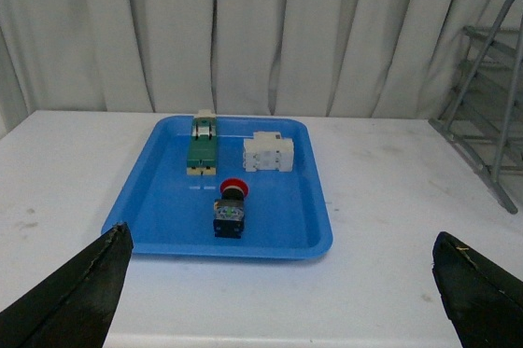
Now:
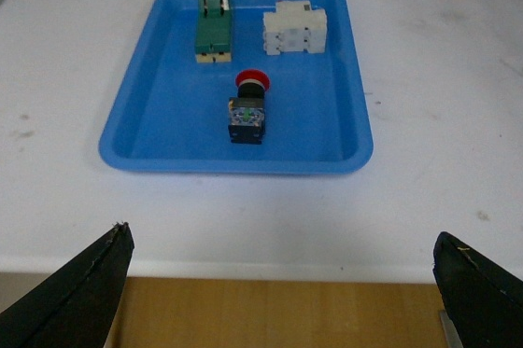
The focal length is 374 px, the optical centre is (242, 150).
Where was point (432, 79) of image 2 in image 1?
[379, 194]
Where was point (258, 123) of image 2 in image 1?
[238, 219]
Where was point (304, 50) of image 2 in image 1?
[276, 169]
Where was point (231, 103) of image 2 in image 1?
[216, 203]
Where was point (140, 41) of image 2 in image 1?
[141, 154]
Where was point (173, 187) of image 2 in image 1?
[162, 272]
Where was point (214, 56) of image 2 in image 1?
[202, 170]
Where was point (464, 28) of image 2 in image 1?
[401, 158]
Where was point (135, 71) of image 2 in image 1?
[136, 176]
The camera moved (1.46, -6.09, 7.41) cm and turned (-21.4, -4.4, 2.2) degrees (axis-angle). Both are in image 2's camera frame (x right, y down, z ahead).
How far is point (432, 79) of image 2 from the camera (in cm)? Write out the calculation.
In image 1: (379, 194)
Lens distortion: small
Without the rotation = (379, 194) rotated by (21.4, 4.4, -2.2) degrees = (416, 45)
Shift in y = 45 - 79 = -34 px
Pixels from centre = 45 - 150 = -105 px
Depth = (focal length * move down - pixels from centre * move ahead) / shift = (374 * (-6.09) - (-105) * 7.41) / (-34) = (-2277.66 - (-778.05)) / (-34) = -1499.61 / (-34) = 44.1 cm
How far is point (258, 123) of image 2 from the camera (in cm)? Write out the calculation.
In image 1: (238, 219)
Lens distortion: small
Without the rotation = (238, 219) rotated by (21.4, 4.4, -2.2) degrees = (267, 77)
Shift in y = 77 - 123 = -46 px
Pixels from centre = 77 - 150 = -73 px
Depth = (focal length * move down - pixels from centre * move ahead) / shift = (374 * (-6.09) - (-73) * 7.41) / (-46) = (-2277.66 - (-540.93)) / (-46) = -1736.73 / (-46) = 37.8 cm
